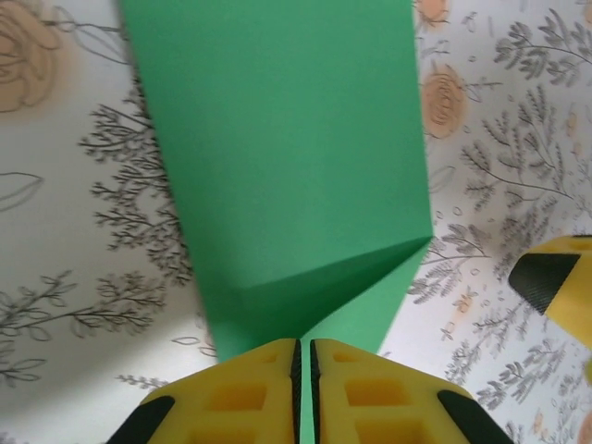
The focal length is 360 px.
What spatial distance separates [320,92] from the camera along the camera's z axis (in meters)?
0.113

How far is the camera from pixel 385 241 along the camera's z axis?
13.8 cm

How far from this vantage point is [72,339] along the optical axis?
0.295ft

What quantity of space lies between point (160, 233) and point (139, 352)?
0.034 metres

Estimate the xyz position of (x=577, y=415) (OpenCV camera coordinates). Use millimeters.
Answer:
(225, 156, 289)

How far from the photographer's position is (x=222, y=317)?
109 millimetres

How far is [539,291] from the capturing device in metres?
0.149

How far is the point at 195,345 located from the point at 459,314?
132 millimetres

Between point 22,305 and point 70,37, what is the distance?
2.48 inches

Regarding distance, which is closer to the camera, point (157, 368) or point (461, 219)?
point (157, 368)

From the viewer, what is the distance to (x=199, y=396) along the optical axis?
0.063 meters

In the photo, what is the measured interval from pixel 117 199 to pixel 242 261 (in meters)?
0.038

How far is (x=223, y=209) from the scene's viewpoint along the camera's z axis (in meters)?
0.103

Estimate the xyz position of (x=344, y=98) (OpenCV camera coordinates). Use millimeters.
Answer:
(15, -41, 119)

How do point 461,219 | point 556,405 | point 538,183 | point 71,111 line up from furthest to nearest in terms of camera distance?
point 556,405 → point 538,183 → point 461,219 → point 71,111

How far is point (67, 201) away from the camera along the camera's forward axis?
8.5 cm

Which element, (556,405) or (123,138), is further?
(556,405)

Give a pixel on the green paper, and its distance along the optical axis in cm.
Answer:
(288, 166), 11.1 cm
